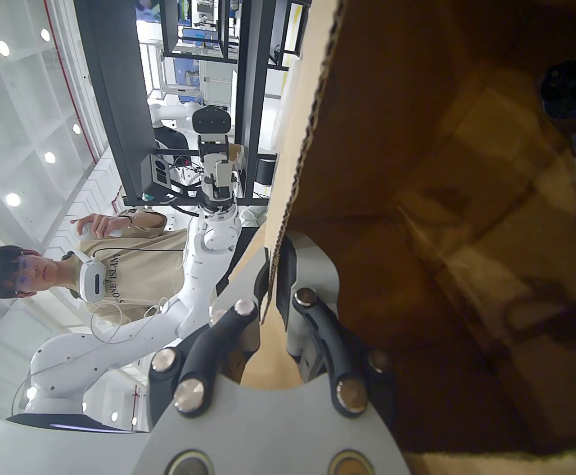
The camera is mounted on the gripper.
[request] Point <411, 138> — depth in cm? Answer in a sentence.
[reply] That's 16.4 centimetres.
[request] Distance between point <279, 267> and point <362, 33> please
Give it in cm. Tell me briefly.
[reply] Just about 13.1 centimetres.
[request] In this picture, how far from the camera is point <362, 33> in cm? Tell me briefly.
[reply] 10.7 centimetres or so.
[request] From where this photo was taken, how far away is point <427, 128> in cm? Tell me briefly.
[reply] Looks like 15.9 centimetres.
[request] What's the distance to point <465, 181> from the camera position in cm? Tell me briefly.
[reply] Depth: 15.6 centimetres.
[request] What's the distance to point <393, 56> from the camera position in cm? Tell me briefly.
[reply] Approximately 11.7 centimetres.
[request] point <279, 267> vs point <238, 332>, which is further away
Tell me briefly.
[reply] Farther: point <279, 267>
